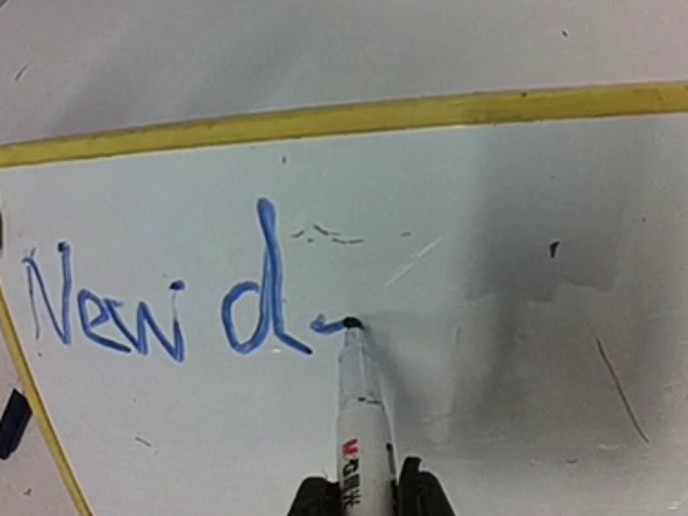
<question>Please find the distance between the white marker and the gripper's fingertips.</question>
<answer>Straight-line range from the fingertips to the white marker: 1.4 cm.</answer>
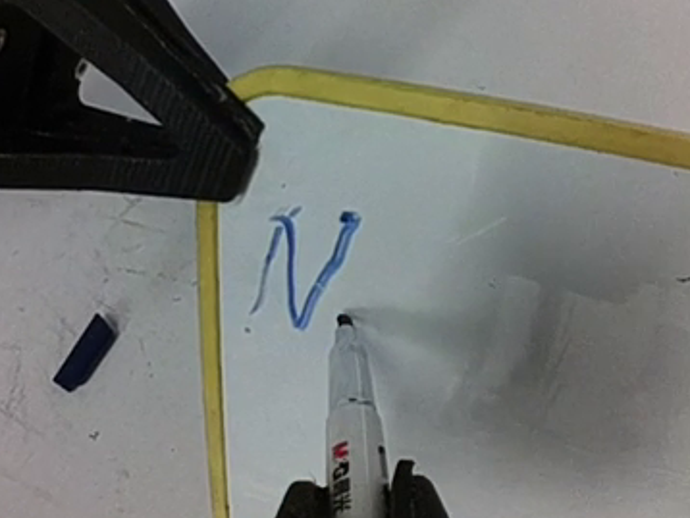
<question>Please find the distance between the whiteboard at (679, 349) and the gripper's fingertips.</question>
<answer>Straight-line range from the fingertips to the whiteboard: 7.0 cm.</answer>
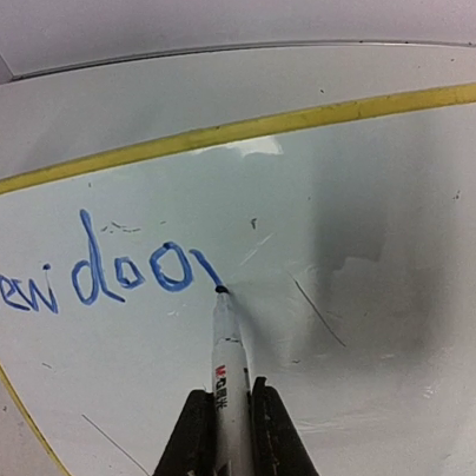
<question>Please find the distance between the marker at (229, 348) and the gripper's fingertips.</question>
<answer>Straight-line range from the fingertips to the marker: 2.1 cm.</answer>
